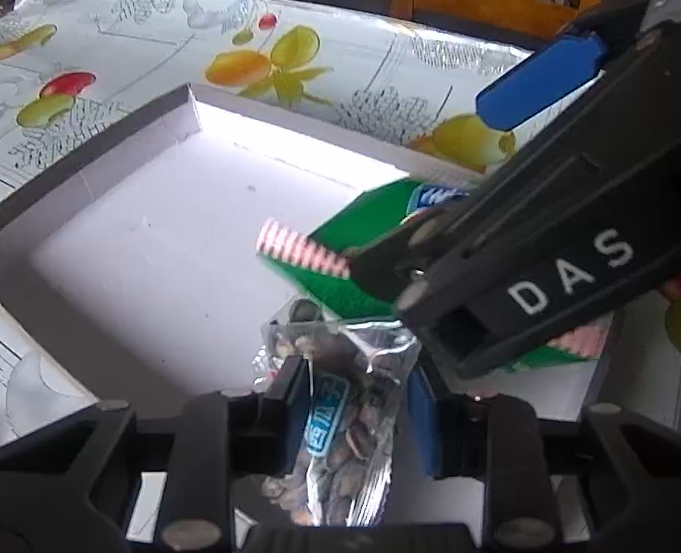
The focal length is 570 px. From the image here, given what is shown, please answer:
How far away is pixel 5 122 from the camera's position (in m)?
0.41

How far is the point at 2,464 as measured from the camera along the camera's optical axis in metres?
0.07

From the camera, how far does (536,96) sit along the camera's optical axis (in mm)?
181

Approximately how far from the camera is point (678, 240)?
71 millimetres

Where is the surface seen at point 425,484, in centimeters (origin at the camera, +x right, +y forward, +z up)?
(3.3, 21.2, -8.3)

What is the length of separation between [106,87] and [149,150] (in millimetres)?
136

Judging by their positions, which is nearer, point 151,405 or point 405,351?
point 405,351

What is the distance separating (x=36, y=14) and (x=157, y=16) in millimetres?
213

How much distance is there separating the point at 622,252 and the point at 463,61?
0.37 meters

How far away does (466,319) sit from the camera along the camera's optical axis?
99 millimetres

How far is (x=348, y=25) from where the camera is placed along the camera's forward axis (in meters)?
0.43

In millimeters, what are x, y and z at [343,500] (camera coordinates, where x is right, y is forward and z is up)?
(1, 143, -60)

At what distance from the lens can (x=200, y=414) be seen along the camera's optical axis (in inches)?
3.71

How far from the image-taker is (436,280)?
99 millimetres

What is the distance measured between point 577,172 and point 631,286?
2.0cm

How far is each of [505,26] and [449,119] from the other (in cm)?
70.1

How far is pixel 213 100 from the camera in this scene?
1.170ft

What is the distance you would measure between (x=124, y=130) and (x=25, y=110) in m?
0.17

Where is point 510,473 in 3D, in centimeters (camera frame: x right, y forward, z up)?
(2.4, 7.5, -2.9)

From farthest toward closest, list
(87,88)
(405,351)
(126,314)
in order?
1. (87,88)
2. (126,314)
3. (405,351)

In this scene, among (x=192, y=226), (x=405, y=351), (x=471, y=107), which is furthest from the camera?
(x=471, y=107)

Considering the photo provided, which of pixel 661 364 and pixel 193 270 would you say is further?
pixel 193 270

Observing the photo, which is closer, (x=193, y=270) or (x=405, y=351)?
(x=405, y=351)
